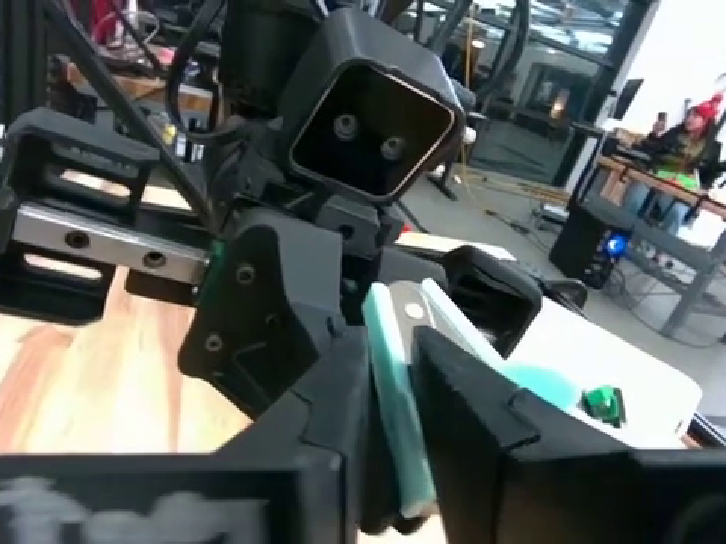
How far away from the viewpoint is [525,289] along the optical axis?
20.0 centimetres

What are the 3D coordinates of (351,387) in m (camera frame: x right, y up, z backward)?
(-0.002, -0.018, -0.076)

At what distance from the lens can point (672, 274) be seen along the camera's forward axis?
363.5 cm

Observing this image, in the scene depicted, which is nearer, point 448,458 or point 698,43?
point 448,458

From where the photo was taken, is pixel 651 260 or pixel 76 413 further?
pixel 651 260

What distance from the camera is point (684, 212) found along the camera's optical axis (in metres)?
3.640

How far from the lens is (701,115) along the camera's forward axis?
372.0 cm

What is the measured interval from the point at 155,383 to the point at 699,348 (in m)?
3.729

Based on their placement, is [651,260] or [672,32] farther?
[672,32]

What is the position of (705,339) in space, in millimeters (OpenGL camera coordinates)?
(2348, -461, -3403)

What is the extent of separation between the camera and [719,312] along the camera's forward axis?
3.501 m

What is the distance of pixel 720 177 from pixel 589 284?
1.171 metres

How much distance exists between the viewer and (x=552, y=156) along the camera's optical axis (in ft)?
18.009

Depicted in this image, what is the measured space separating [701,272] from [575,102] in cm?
261.1

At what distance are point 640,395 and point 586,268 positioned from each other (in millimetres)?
3321

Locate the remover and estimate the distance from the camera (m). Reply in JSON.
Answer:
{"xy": [392, 396], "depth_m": 0.099}

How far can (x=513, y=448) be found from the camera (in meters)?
0.061

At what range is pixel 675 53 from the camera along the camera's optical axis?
14.283 ft
